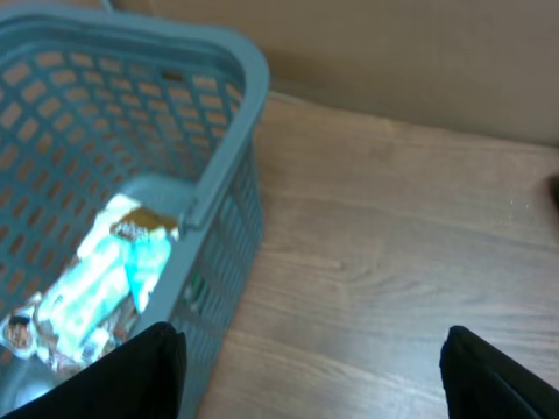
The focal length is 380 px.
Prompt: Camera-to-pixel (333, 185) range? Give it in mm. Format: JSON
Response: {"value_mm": 561}

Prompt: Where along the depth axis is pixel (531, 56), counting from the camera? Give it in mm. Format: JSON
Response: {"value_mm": 434}

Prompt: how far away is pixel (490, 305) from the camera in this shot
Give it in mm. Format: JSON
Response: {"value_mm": 453}

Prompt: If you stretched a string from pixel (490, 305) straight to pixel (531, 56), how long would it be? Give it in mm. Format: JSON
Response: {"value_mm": 309}

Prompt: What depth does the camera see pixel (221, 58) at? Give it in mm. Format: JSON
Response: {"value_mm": 320}

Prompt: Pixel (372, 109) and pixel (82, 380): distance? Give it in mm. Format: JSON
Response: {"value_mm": 607}

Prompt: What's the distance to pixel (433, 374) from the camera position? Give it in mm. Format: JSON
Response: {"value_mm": 429}

